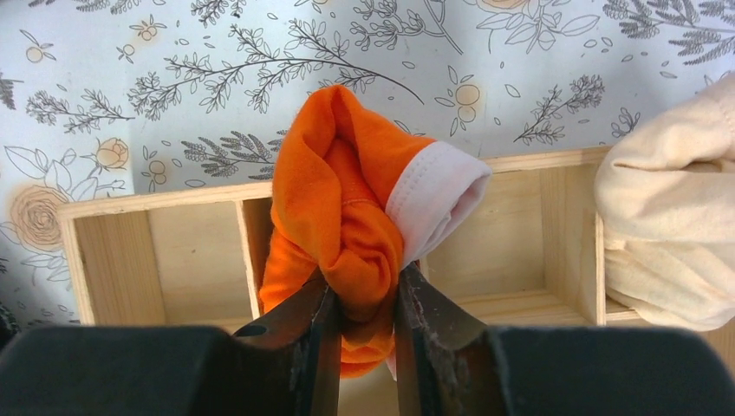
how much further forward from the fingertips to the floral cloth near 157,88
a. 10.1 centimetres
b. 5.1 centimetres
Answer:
a
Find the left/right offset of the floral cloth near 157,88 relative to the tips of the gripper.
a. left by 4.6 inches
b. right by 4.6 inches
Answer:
a
